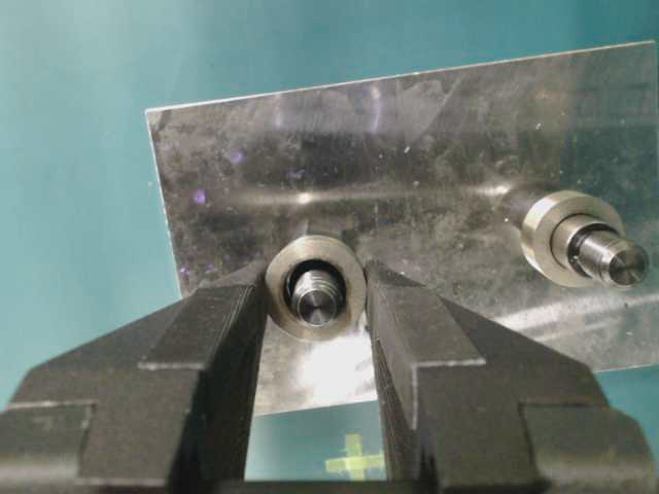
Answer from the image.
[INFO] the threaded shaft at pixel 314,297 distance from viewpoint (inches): 6.3
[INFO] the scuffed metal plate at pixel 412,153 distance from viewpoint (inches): 7.8
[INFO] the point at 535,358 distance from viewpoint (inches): 3.6
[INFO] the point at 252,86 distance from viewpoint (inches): 8.5
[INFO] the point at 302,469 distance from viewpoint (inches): 9.7
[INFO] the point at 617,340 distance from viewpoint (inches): 8.3
